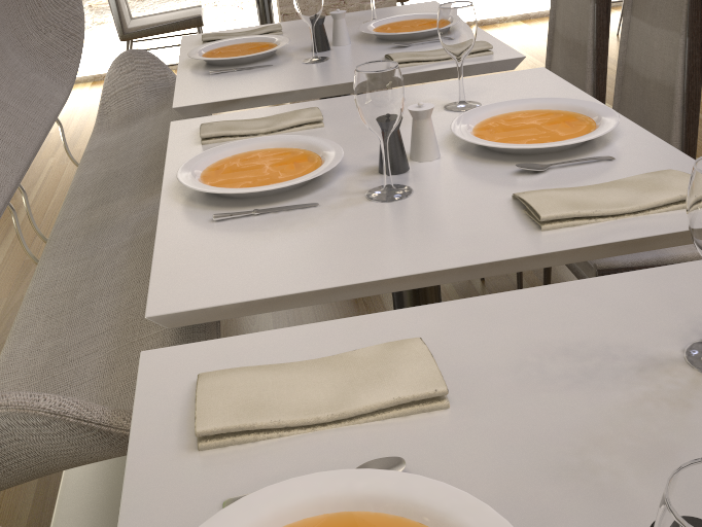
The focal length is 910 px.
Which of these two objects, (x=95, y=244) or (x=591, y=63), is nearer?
(x=95, y=244)

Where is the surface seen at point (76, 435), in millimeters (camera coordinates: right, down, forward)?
(-394, 246, 1322)

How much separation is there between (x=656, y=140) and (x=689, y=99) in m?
0.75

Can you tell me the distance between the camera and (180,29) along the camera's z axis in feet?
17.3

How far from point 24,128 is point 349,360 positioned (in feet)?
6.24

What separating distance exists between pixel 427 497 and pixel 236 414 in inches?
9.9

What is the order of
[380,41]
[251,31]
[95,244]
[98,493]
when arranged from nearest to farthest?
[98,493]
[95,244]
[380,41]
[251,31]

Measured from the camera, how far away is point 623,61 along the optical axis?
266 cm

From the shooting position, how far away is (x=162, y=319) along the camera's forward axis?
4.21 feet

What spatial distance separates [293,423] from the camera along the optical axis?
3.25 feet

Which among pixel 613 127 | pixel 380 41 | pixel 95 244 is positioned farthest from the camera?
pixel 380 41

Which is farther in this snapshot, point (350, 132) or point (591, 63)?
point (591, 63)

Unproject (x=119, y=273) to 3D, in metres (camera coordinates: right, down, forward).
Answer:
(-0.53, 0.02, 2.09)

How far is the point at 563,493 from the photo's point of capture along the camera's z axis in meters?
0.87

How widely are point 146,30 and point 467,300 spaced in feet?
14.7

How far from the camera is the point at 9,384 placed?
1.78m

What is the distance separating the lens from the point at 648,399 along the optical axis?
0.99 meters

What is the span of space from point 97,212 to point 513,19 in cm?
460

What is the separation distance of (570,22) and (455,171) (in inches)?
61.7

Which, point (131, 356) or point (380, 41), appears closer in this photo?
point (131, 356)

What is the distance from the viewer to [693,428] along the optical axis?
938mm

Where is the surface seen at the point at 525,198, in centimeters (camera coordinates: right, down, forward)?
(28, -10, 146)

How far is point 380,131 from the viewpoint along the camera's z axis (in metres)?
1.52
